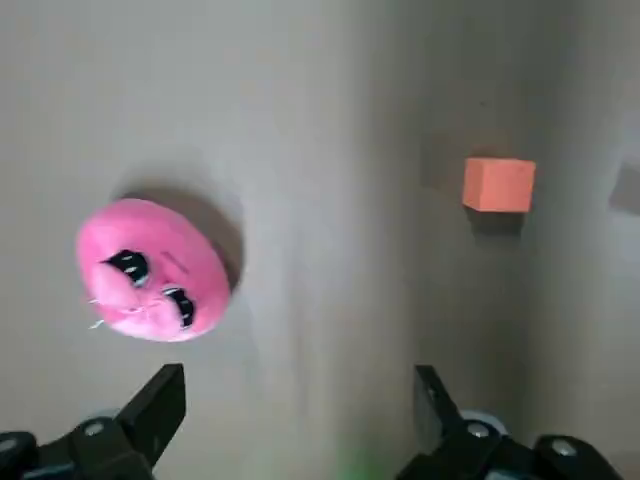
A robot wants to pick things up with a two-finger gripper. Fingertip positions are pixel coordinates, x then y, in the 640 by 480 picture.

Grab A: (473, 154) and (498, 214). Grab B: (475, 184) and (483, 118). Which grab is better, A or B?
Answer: A

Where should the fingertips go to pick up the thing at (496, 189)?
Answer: [[491, 212], [494, 153]]

